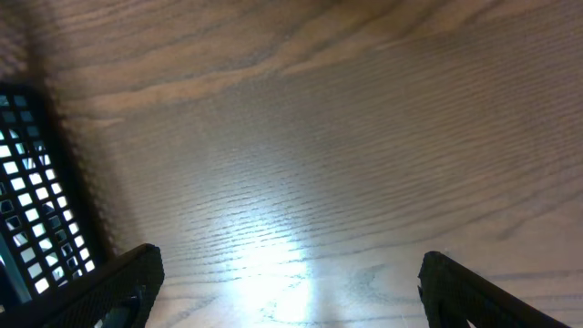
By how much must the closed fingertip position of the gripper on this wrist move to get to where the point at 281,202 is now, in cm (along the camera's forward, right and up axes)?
(16.3, -0.6, 0.0)

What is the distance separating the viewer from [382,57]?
0.23 metres

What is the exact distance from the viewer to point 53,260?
22.0cm

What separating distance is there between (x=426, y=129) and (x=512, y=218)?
0.351 feet

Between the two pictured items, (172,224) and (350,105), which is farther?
(172,224)

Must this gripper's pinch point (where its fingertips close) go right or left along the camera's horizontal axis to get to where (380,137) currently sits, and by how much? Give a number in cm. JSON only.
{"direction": "right", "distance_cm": 7.5}

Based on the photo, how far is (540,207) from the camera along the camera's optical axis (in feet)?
0.80

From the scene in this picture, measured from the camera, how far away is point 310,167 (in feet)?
0.82

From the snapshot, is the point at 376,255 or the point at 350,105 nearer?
the point at 350,105

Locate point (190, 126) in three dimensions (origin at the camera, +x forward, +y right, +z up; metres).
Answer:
(0.249, -0.083, 0.031)

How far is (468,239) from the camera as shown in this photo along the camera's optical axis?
253 mm

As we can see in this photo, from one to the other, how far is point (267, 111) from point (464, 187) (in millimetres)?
175

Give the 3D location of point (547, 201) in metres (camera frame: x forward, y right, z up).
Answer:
(0.241, 0.213, -0.032)

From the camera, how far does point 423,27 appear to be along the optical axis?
0.22m

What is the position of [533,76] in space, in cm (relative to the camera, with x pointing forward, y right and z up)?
(22.3, 18.6, 6.5)

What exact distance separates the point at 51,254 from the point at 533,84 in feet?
1.27

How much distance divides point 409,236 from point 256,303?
155 mm

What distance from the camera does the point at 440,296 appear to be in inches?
3.29

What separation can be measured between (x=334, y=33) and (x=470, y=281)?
7.93 inches

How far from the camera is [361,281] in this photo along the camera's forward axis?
268mm

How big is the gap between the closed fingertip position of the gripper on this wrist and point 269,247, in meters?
0.18

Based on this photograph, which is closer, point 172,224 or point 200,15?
point 200,15

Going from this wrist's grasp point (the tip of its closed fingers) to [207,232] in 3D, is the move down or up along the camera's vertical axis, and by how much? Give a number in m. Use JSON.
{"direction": "down", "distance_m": 0.029}

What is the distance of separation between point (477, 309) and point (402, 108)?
0.19m

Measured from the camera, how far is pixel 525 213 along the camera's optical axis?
24.5 centimetres
